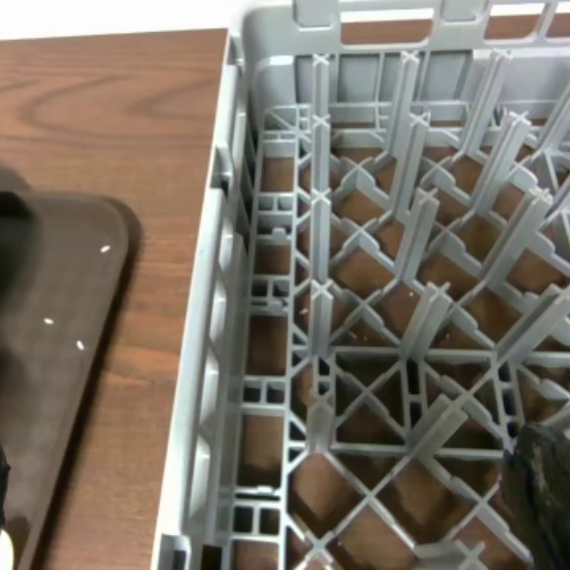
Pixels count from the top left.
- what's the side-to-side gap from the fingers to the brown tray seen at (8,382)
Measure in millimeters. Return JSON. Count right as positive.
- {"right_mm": -154}
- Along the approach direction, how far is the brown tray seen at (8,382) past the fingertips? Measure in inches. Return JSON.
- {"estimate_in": 7.8}
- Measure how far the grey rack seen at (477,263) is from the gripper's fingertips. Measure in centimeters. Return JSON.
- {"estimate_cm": 26.6}
